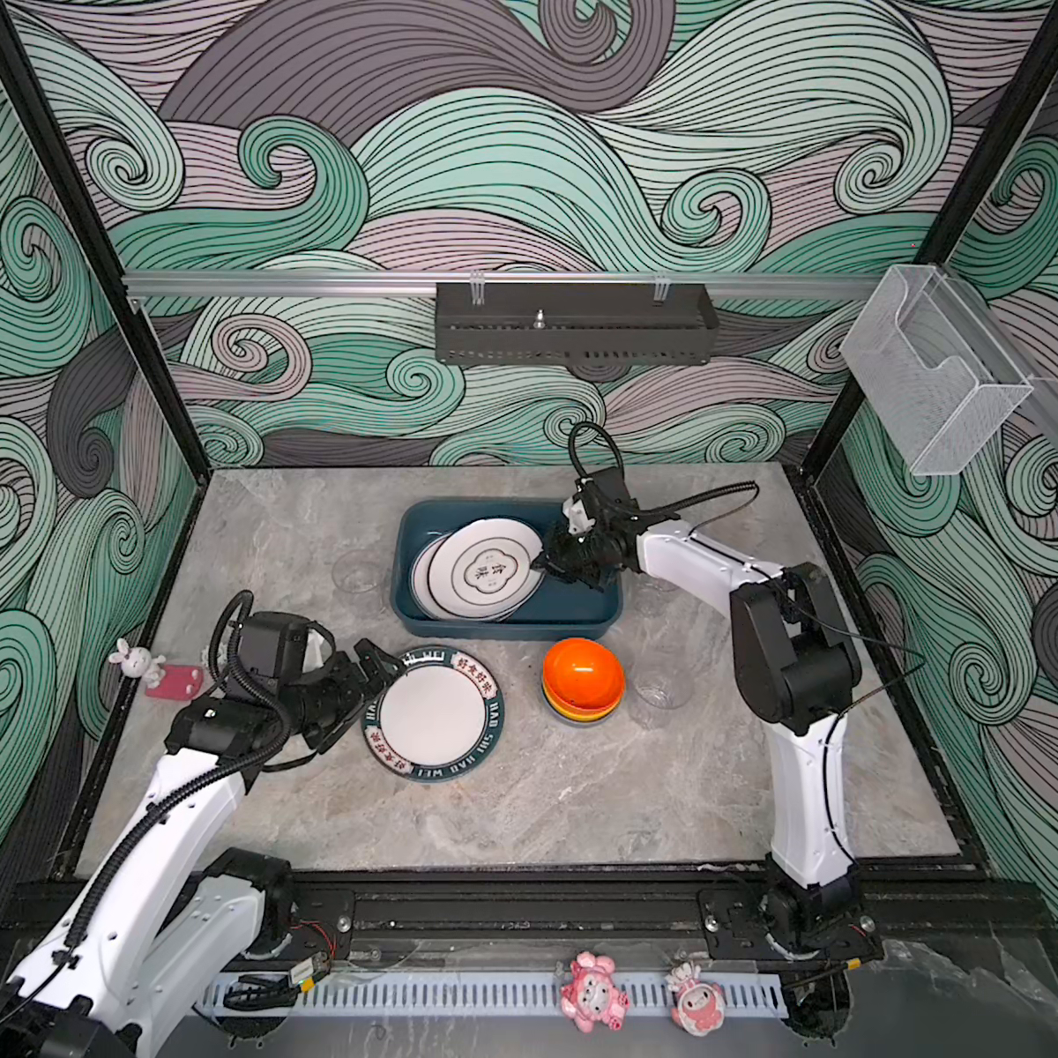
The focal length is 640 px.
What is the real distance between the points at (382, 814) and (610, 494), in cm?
51.1
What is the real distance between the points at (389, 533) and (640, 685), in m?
0.503
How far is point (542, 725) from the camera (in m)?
0.916
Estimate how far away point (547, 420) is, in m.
1.221
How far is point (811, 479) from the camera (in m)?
1.286
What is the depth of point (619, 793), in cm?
86.0
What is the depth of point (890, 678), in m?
1.003
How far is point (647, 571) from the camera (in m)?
0.755
